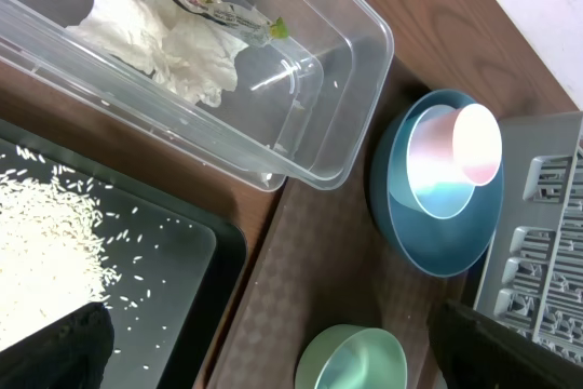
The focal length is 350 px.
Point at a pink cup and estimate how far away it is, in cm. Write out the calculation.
Pixel: (456, 152)
Endpoints: (408, 149), (501, 143)
Size in pixels = √((501 - 408)² + (149 - 143)²) = 93 px
Real size ≈ 9.0 cm
Distance from the camera = focal length × real size / size in pixels = 350 × 9.0 / 93 = 33.9 cm
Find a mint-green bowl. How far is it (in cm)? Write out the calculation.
Pixel: (353, 357)
Endpoints: (301, 356), (404, 356)
Size in pixels = 404 - 301 = 103 px
Real size ≈ 10.4 cm
Distance from the camera = focal length × real size / size in pixels = 350 × 10.4 / 103 = 35.3 cm
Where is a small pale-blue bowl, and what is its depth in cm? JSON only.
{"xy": [442, 243], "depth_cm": 41.3}
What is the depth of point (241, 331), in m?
0.315
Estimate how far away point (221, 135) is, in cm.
20.8
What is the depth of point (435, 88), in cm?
43.7
